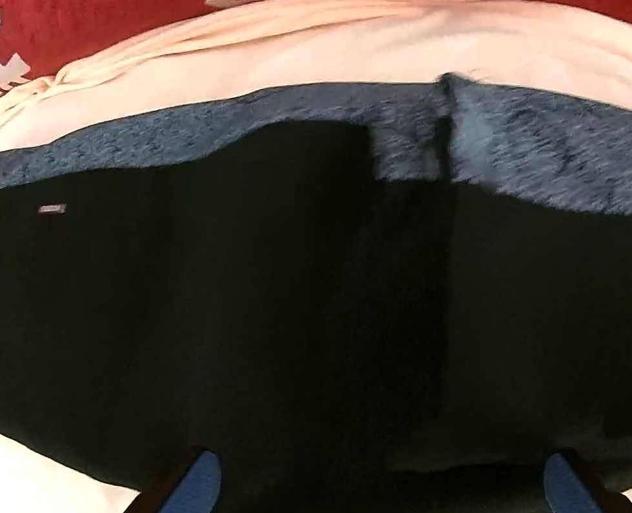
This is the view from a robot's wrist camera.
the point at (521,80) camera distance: 20 centimeters.
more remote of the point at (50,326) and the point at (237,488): The point at (50,326).
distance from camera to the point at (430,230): 16 centimeters.
